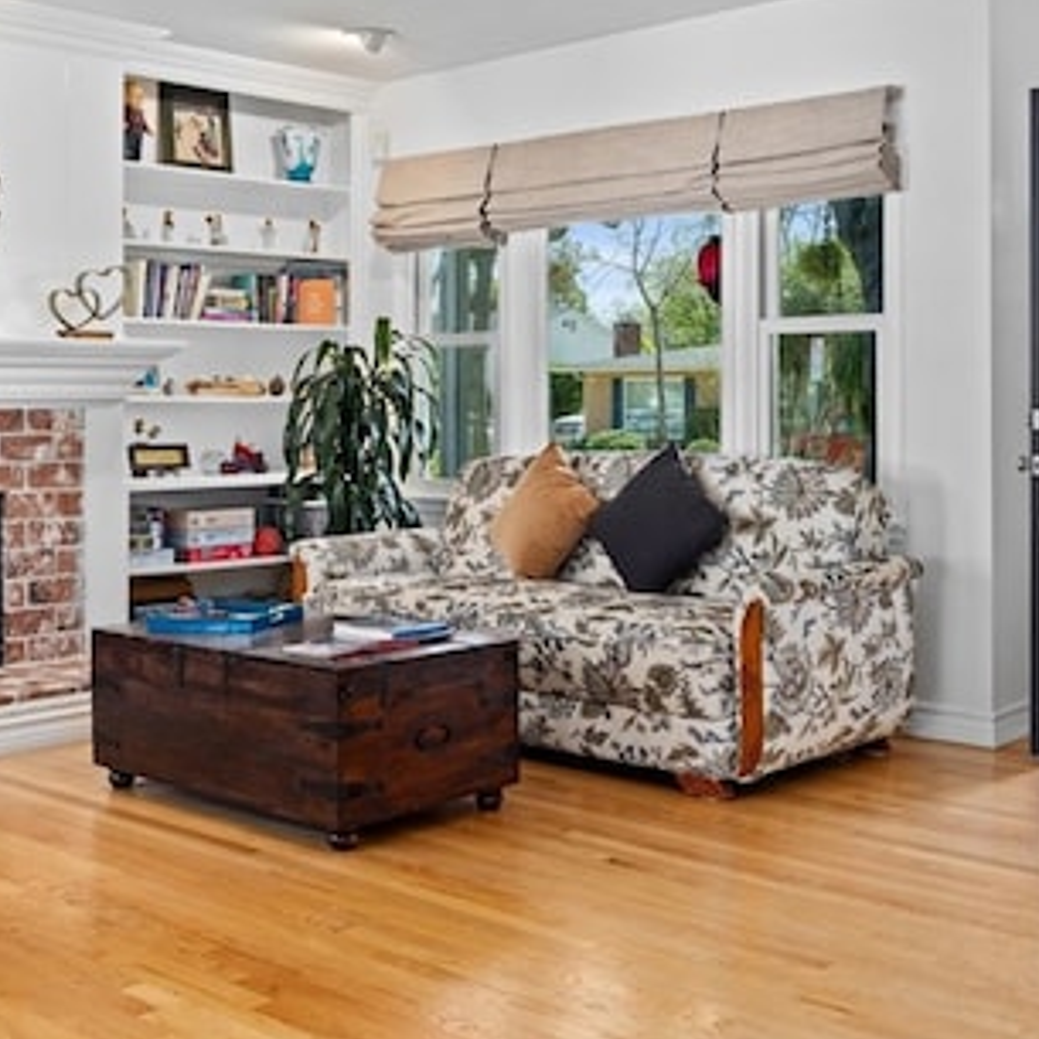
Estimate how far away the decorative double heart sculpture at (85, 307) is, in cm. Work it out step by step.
Edge pixels: (45, 303), (122, 303)
Real size ≈ 28.9 cm
Size in pixels = 122 - 45 = 77 px
Focal length ≈ 1570 px
Distance from the camera = focal length × real size / size in pixels = 1570 × 28.9 / 77 = 589.3 cm
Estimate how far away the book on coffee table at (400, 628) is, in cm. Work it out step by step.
Edge pixels: (331, 629), (454, 629)
Real size ≈ 33.6 cm
Size in pixels = 454 - 331 = 123 px
Distance from the camera = focal length × real size / size in pixels = 1570 × 33.6 / 123 = 428.9 cm
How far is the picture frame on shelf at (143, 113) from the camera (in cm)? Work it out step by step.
Edge pixels: (141, 76), (141, 161)
Real size ≈ 33.6 cm
Size in pixels = 161 - 76 = 85 px
Distance from the camera = focal length × real size / size in pixels = 1570 × 33.6 / 85 = 620.6 cm
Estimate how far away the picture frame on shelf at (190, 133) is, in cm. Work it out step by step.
Edge pixels: (194, 86), (194, 168)
Real size ≈ 33.7 cm
Size in pixels = 168 - 86 = 82 px
Distance from the camera = focal length × real size / size in pixels = 1570 × 33.7 / 82 = 645.2 cm
